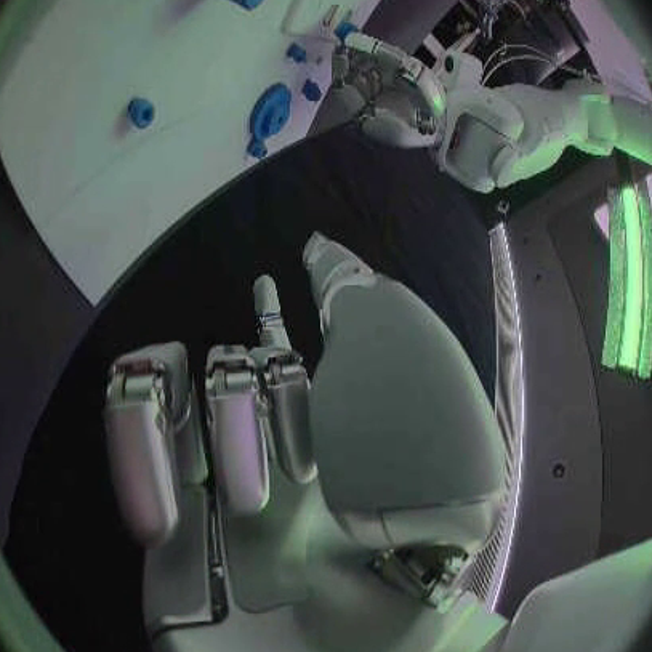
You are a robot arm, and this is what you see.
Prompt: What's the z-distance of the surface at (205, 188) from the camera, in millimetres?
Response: 211 mm

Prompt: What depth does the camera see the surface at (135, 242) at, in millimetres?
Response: 153 mm

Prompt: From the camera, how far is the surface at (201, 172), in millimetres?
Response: 183 mm

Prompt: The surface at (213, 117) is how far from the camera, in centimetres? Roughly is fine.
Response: 14 cm

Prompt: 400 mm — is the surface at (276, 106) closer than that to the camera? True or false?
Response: True

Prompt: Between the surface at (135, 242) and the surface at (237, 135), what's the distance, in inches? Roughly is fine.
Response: 6 in

